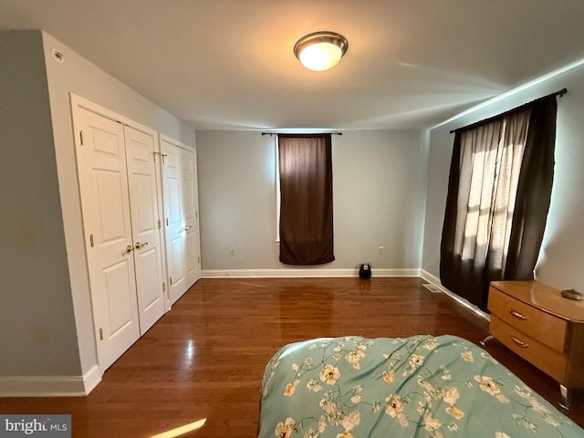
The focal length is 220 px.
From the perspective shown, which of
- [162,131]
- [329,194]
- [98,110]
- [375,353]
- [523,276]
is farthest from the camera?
[329,194]

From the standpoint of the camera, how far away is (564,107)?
6.11 ft

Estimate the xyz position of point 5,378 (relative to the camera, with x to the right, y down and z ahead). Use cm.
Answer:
(-204, 113, 160)

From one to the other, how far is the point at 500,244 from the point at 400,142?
212cm

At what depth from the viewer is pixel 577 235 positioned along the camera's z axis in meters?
1.77

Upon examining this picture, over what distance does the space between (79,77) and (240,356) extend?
8.33 ft

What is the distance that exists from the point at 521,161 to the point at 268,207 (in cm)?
310

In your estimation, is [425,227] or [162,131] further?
[425,227]

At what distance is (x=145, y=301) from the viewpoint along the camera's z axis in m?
2.38

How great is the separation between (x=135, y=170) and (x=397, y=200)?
372 cm

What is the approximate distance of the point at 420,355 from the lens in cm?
114

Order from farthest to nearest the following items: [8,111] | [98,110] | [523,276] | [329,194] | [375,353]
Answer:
[329,194] > [523,276] > [98,110] > [8,111] > [375,353]

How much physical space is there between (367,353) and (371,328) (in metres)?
1.44

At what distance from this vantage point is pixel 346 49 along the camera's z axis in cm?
152

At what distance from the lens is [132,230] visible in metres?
2.17

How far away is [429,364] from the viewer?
3.55 ft

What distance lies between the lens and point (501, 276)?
2.30 meters

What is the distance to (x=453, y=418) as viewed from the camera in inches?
32.4

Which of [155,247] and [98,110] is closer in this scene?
[98,110]

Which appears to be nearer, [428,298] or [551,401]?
[551,401]

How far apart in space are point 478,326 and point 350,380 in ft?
7.75

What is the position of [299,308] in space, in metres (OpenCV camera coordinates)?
(0.10, 1.15, 2.88)

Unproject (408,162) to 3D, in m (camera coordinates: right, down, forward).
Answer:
(1.95, -0.94, 3.77)
